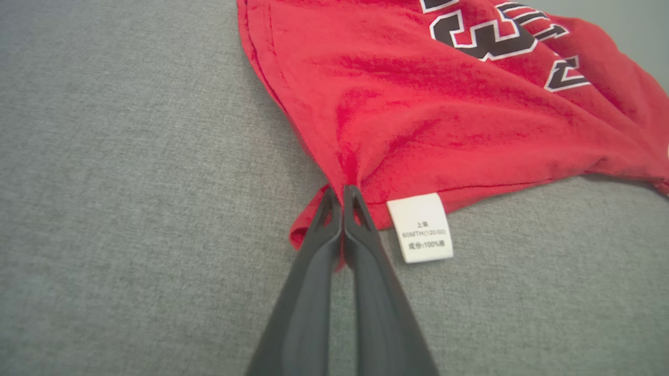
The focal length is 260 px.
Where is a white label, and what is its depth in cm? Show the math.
Position in the image: (420, 227)
Edge pixels: (413, 197), (429, 261)
Size in the image = √((429 − 413)² + (261 − 197)²) = 66 px
Physical size ≈ 3.0 cm
Distance = focal length × physical size / size in the image = 260 × 3.0 / 66 = 11.8 cm
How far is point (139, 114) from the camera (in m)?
0.130
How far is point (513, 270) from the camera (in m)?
0.122
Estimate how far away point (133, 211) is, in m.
0.106
